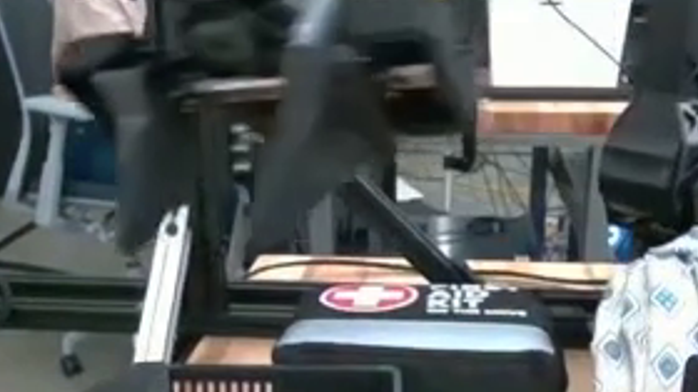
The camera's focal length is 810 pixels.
### Can you estimate how far the black case at (412, 363) is from the spot at (360, 345)?
[a] 33 millimetres
[b] 18 millimetres
[a]

### closer to camera: the black case at (412, 363) or the spot at (447, 61)?
[a] the spot at (447, 61)
[b] the black case at (412, 363)
[a]

### Quick one: the spot at (492, 71) nearer the lens than the spot at (634, 385)?
[a] Yes
[b] No
[b]

